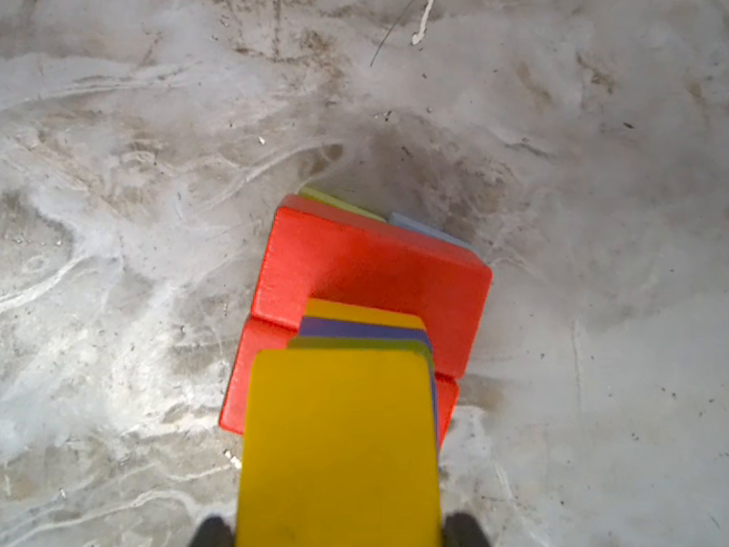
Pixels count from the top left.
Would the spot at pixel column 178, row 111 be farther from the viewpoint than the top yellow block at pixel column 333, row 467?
yep
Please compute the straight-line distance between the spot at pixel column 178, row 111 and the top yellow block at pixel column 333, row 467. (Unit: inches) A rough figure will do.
Roughly 6 inches.
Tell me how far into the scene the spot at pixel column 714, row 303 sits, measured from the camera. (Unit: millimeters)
Its depth is about 223 millimeters.
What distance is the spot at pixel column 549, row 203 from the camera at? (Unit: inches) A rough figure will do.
The spot at pixel column 549, row 203 sits about 8 inches away.
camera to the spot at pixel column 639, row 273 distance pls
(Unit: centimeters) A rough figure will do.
About 22 centimeters.
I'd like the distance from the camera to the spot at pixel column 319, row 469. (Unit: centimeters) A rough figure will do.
I'd estimate 10 centimeters.
